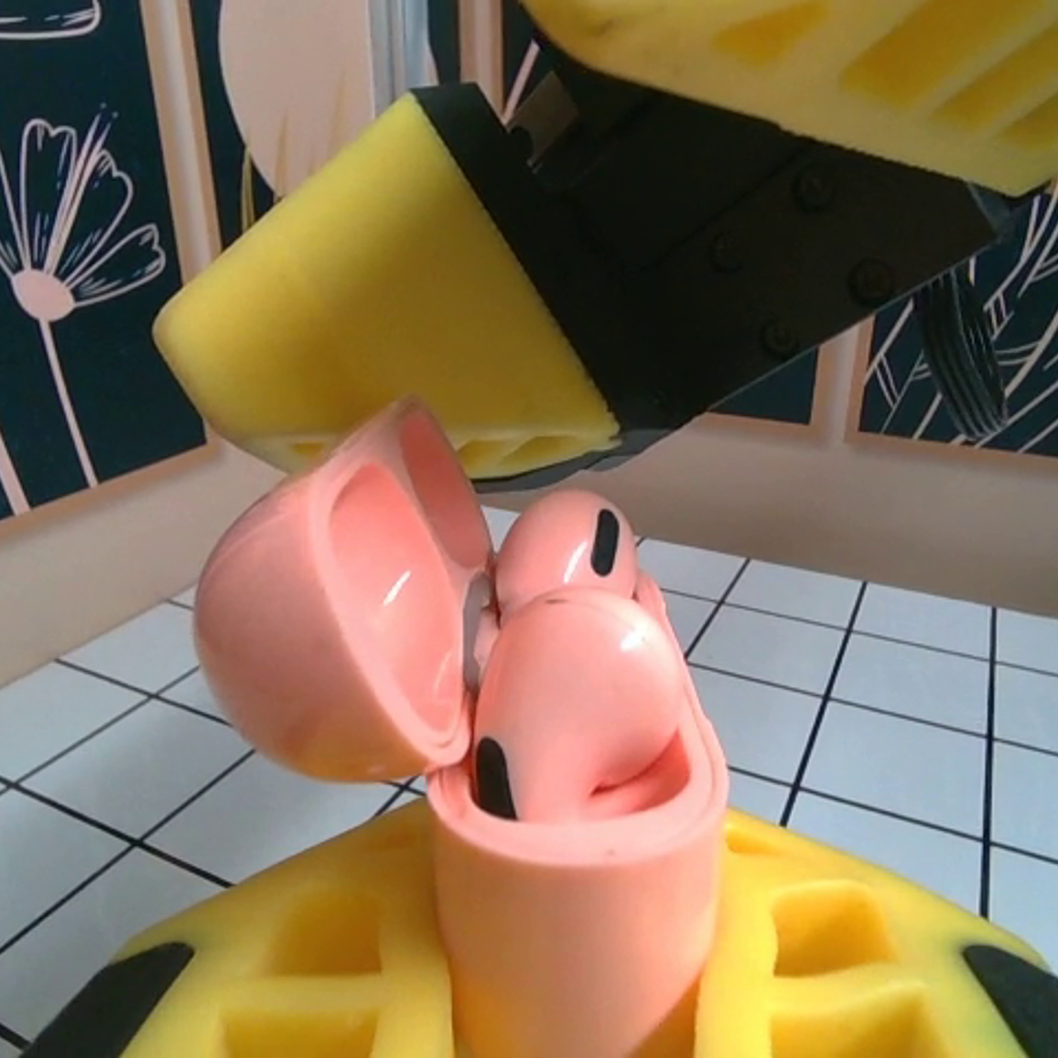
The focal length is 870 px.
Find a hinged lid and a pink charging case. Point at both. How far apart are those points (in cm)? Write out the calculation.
Hinged lid: pixel (322, 616), depth ≈ 5.1 cm
Pink charging case: pixel (552, 948), depth ≈ 5.5 cm
Difference across the image ≈ 2.5 cm
Depth difference = 5.5 − 5.1 = 0.4 cm
Distance = √(difference across the image² + depth difference²) = √(2.5² + 0.4²) = 2.5 cm
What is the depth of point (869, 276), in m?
0.119
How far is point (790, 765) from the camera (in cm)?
51.6
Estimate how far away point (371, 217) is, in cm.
10.7
